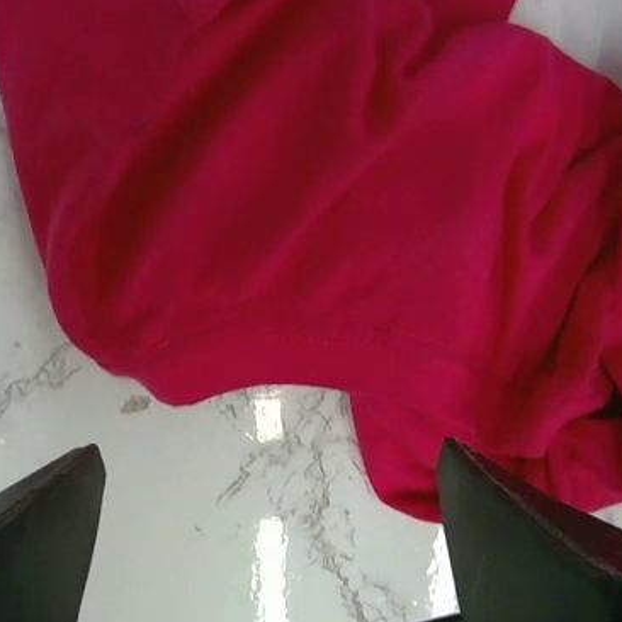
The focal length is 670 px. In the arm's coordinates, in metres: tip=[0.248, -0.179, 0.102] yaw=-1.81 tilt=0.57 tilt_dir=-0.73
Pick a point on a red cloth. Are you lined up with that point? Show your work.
Red cloth: pixel (320, 177)
Going straight down, the gripper lands at: (204, 359)
Offset right in the image ≈ 0.033 m
Offset up in the image ≈ 0.056 m
Image right, in the arm's axes = (cos(yaw), sin(yaw)) = (cos(-1.81), sin(-1.81)) = (-0.237, -0.972)
Image up, in the arm's axes = (-sin(yaw), cos(yaw)) = (0.972, -0.237)
Move = offset right × image right + offset up × image up = 0.033 × (-0.237, -0.972) + 0.056 × (0.972, -0.237) = (0.047, -0.045) m
New position = tip + move = (0.248, -0.179) + (0.047, -0.045) = (0.295, -0.224) m
Length of the move = √(0.047² + (-0.045)²) = 0.065 m
Lined up (within 0.02 m)? 0.065 ≥ 0.02, so no
